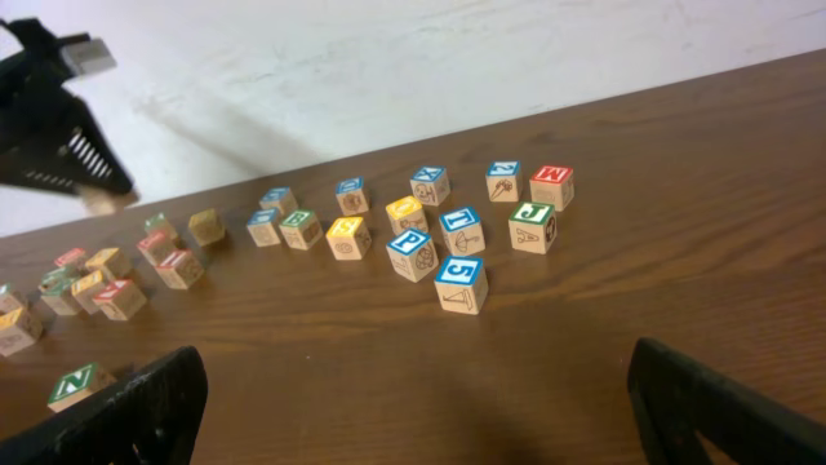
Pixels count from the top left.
Q1. Compute the depth of the block at (460, 278) in camera coordinates. Reply in plain English.
A1. I'd say 11.9 in.

Q2. Can the hand, opened 1.1 in, get around the block at (460, 278)? True or false?
A2. false

Q3. Measure how far the block at (460, 278) and the red-rimmed cube at (551, 181) are from each other. Reply in plain English.
A3. Looks like 5.6 in.

